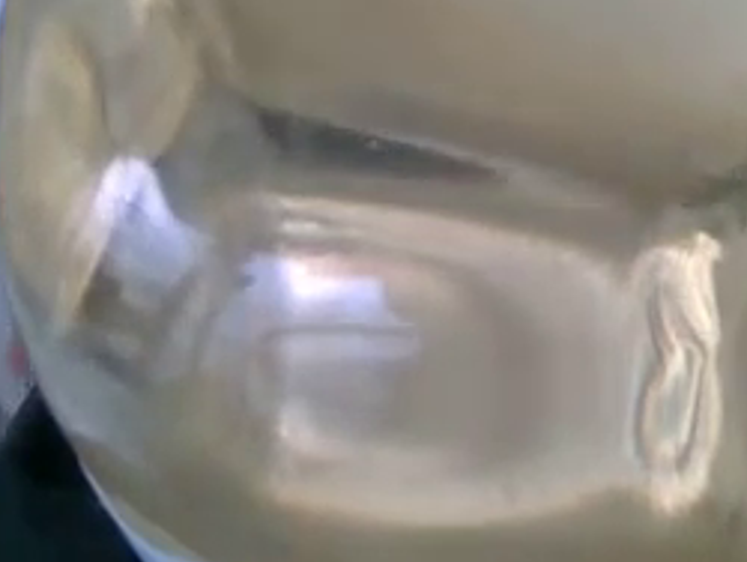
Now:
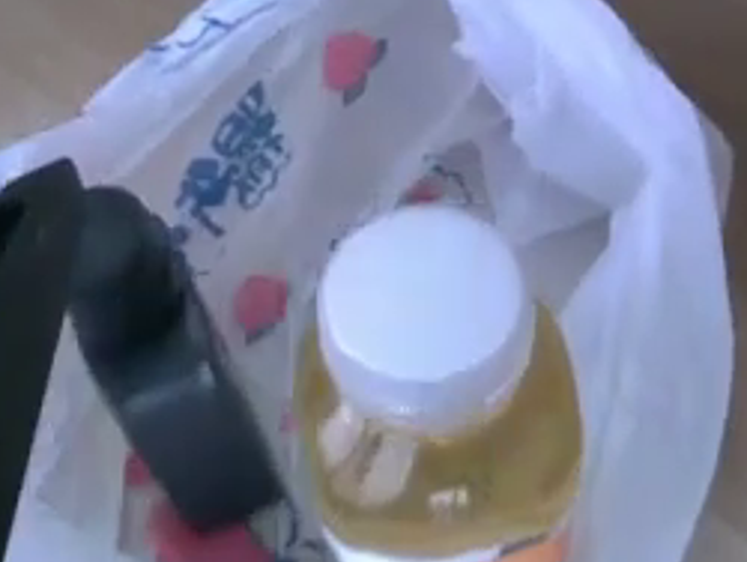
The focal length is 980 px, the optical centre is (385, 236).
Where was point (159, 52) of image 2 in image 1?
out of view
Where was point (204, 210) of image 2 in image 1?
out of view
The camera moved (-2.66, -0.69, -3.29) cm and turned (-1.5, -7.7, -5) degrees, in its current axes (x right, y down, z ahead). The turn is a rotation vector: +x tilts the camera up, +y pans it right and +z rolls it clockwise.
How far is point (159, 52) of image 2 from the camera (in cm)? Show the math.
Same point in image 1: out of view, so can't triangulate
Estimated depth ≈ 35.4 cm
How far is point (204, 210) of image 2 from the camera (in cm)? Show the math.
Same point in image 1: out of view, so can't triangulate
Estimated depth ≈ 36.1 cm
